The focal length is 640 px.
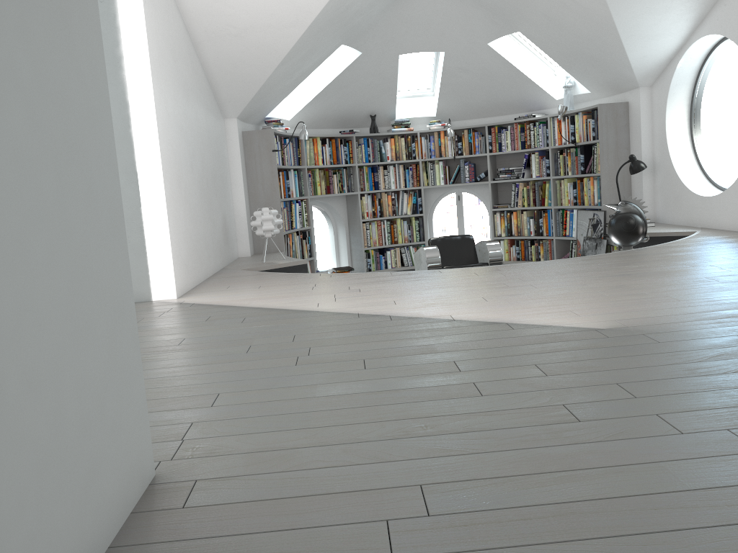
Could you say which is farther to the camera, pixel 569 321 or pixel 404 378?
pixel 569 321

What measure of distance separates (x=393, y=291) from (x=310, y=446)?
2.31m

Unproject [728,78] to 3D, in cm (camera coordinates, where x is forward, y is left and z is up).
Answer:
(2862, -1613, 800)

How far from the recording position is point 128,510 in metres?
1.34

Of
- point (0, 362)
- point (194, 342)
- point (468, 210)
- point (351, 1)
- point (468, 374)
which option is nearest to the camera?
point (0, 362)

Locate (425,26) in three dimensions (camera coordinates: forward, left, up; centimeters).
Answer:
(753, -67, 272)

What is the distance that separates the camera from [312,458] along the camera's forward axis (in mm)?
1557

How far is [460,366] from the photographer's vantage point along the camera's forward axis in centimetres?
222

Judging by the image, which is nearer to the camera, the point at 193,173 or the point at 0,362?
the point at 0,362

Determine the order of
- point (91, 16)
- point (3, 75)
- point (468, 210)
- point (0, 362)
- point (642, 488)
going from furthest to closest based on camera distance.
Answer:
point (468, 210), point (91, 16), point (642, 488), point (3, 75), point (0, 362)

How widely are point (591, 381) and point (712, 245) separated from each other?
3.44m

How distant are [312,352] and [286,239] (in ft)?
16.6

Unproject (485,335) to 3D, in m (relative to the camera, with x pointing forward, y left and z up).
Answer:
(2.63, -0.48, -0.32)

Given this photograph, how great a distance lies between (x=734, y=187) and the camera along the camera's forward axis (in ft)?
18.3

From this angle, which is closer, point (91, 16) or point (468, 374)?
point (91, 16)

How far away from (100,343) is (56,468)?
29 centimetres

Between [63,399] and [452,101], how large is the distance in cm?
818

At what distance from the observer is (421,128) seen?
30.1 ft

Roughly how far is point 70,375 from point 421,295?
8.81 feet

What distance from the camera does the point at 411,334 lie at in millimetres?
2751

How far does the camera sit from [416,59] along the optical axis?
70.7ft

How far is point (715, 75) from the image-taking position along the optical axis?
94.8 ft

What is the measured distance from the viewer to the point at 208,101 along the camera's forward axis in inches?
235
